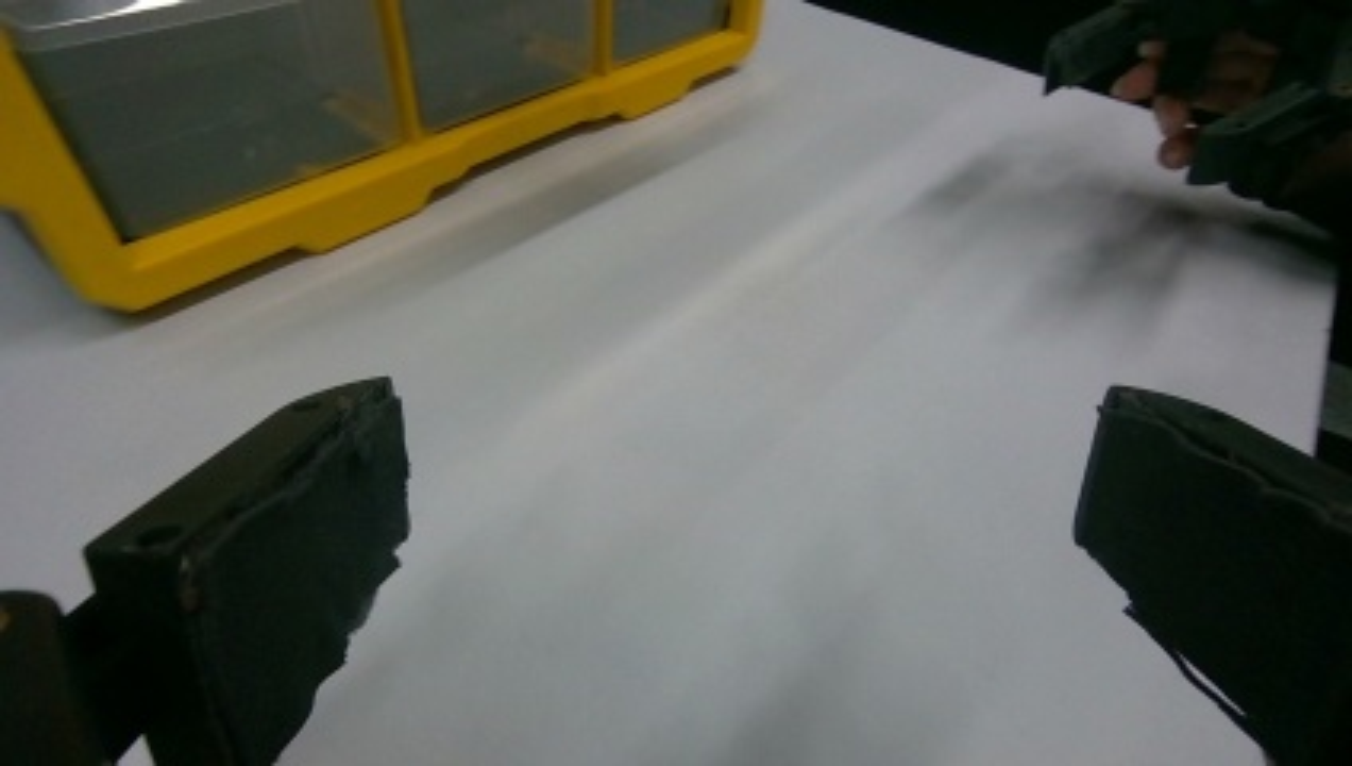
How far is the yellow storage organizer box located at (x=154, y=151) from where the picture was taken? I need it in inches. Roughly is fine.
Around 9 in
